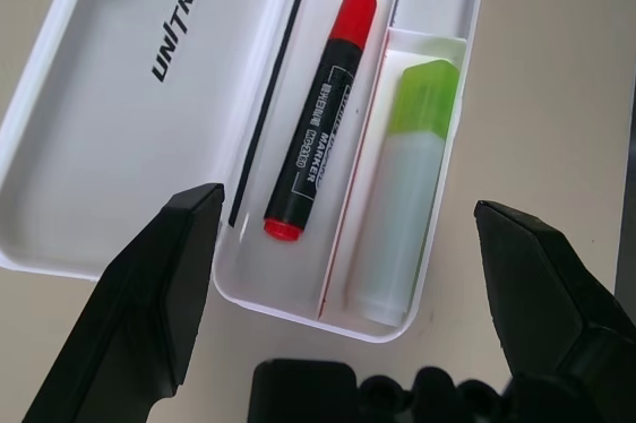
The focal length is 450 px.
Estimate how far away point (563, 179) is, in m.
0.187
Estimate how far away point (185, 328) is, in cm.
9.3
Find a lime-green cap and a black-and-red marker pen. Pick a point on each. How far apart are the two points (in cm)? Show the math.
Lime-green cap: pixel (427, 87), depth: about 19.0 cm
Black-and-red marker pen: pixel (306, 161), depth: about 19.0 cm
Offset across the image: about 6.0 cm
Depth offset = 19.0 - 19.0 = 0.0 cm
Straight-line distance = sqrt(offset across the image^2 + depth offset^2) = sqrt(6.0^2 + 0.0^2) = 6.0 cm
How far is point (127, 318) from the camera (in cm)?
7.5
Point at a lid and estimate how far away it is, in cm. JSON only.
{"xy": [132, 111], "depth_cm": 15.5}
